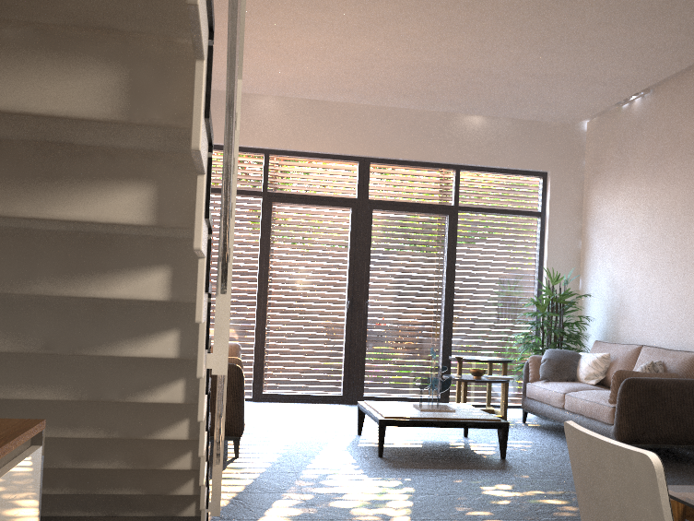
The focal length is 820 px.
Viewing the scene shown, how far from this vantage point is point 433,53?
23.9ft

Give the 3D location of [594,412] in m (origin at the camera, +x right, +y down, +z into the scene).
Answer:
(2.10, 1.29, 6.80)

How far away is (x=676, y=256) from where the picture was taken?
25.3ft

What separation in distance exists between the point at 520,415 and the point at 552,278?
1.78 meters

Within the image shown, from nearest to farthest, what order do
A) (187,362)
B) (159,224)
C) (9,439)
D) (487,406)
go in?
(9,439)
(159,224)
(187,362)
(487,406)

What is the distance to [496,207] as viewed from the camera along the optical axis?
9953 millimetres

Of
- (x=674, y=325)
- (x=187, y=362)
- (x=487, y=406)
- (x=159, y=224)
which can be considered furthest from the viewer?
(x=487, y=406)

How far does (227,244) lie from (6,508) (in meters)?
1.20

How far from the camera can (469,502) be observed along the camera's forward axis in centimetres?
483

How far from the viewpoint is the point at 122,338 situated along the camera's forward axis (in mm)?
2422

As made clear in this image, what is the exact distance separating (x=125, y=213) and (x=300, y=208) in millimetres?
7771

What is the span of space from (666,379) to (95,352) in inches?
207

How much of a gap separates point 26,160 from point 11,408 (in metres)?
1.40

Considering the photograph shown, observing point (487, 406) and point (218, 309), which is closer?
point (218, 309)

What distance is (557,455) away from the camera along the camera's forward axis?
21.7 ft

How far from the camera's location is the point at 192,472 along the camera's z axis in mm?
3573

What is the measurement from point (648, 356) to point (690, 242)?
3.78 feet

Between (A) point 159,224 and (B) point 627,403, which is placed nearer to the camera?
(A) point 159,224

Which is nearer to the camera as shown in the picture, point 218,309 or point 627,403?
point 218,309

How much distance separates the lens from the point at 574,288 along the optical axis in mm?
9867

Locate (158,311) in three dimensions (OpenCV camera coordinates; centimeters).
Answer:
(-56, 15, 244)

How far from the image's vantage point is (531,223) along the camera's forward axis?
10007 millimetres

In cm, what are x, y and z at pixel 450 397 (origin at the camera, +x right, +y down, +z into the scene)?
(125, 166, 976)
